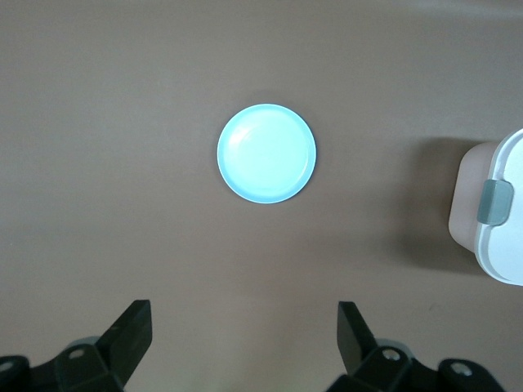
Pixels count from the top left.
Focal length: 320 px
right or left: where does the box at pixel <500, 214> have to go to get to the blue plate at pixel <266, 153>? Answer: Left
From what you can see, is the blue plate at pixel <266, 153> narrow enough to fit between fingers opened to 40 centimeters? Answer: Yes
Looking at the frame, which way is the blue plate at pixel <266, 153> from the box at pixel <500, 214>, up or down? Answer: Up
